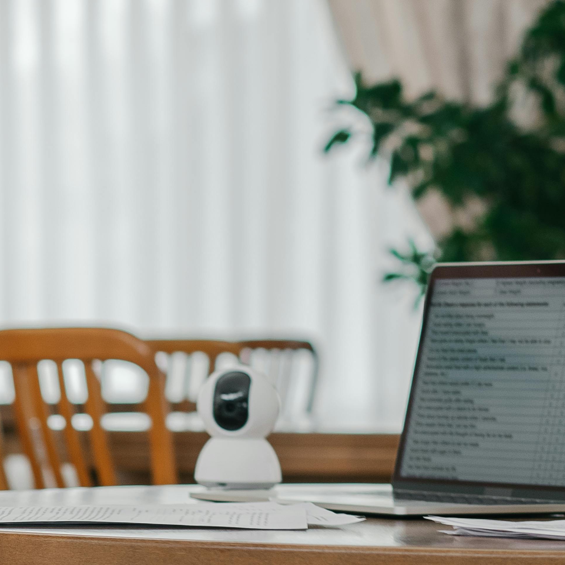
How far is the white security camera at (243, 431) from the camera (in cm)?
187.0
